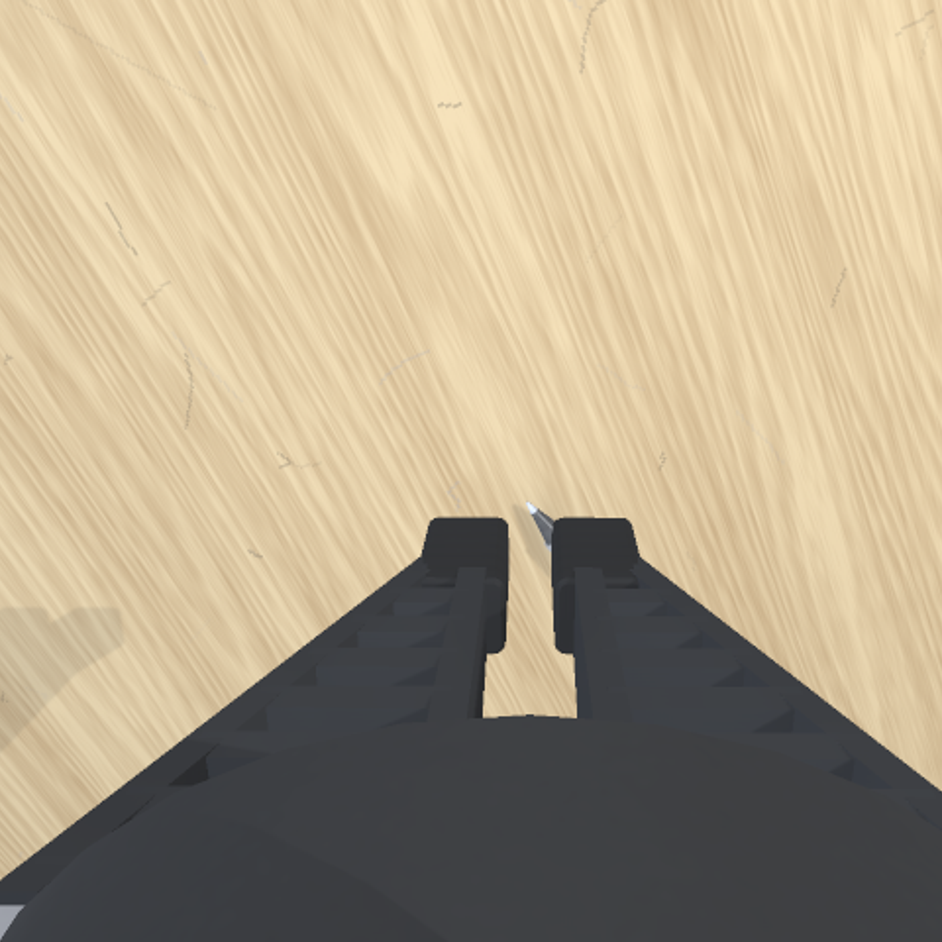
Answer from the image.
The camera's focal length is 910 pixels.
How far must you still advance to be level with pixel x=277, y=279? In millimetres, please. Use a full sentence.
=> Looking down the gripper's axis, the fingertips are behind pixel x=277, y=279 by 107mm.
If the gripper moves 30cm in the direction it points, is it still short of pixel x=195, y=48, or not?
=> nope
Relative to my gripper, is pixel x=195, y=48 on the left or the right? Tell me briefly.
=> To reach pixel x=195, y=48, the hand has to go left.
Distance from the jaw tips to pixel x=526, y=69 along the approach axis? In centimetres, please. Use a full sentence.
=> Counting only the direction the gripper points, pixel x=526, y=69 is ahead of the jaw tips by 10.5cm.
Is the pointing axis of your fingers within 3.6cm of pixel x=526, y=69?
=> nope
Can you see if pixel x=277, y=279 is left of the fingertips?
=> yep
